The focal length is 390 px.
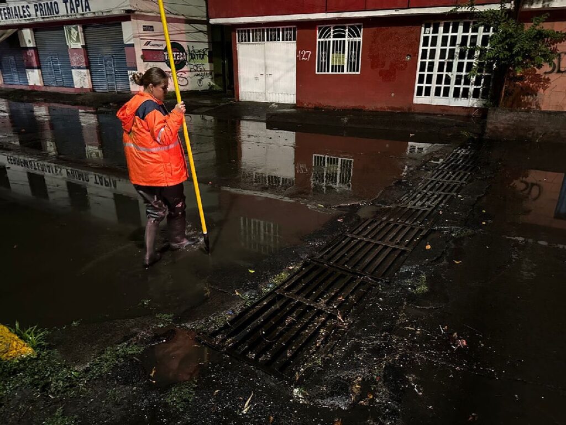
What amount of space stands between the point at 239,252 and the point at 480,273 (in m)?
2.46

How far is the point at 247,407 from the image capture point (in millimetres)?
2375

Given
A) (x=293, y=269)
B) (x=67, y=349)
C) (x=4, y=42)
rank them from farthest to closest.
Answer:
(x=4, y=42), (x=293, y=269), (x=67, y=349)

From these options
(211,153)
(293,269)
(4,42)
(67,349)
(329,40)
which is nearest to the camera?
(67,349)

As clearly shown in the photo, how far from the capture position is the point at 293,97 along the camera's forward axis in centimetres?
1426

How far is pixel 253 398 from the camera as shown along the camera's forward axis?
244 cm

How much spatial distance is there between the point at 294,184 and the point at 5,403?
4.78 metres

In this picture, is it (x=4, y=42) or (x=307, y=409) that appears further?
(x=4, y=42)

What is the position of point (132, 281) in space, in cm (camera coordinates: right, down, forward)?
(-144, 66, 371)

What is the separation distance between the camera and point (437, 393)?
2.48 meters

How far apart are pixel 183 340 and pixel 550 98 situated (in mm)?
10975

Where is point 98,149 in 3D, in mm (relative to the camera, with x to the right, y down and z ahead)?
(-4238, -1455, 8914)

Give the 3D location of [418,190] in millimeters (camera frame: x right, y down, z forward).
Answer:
(2130, -343, 6086)

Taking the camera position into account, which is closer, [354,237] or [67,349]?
[67,349]

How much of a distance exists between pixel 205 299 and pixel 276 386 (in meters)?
1.17

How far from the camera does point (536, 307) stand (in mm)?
3277

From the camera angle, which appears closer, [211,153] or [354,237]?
[354,237]

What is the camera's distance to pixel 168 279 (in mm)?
3752

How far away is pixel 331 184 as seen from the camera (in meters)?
6.43

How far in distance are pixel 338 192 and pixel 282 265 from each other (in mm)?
2351

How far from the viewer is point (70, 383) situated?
2.53 meters

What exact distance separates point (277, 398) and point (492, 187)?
5174 millimetres

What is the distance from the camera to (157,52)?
1745 cm
